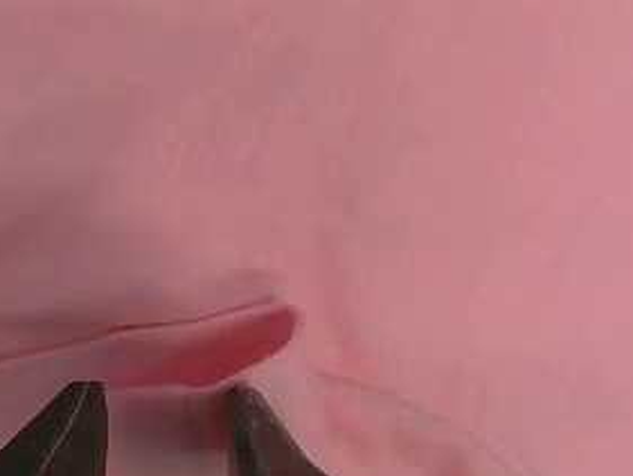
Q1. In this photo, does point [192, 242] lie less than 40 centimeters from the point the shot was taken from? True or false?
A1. True

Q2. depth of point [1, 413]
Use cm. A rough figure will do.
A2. 15 centimeters

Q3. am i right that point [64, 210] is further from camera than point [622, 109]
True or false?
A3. False

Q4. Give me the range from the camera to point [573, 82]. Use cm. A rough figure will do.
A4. 18 centimeters

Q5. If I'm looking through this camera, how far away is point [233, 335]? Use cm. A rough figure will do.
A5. 17 centimeters

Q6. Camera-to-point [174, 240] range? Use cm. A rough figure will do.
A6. 16 centimeters

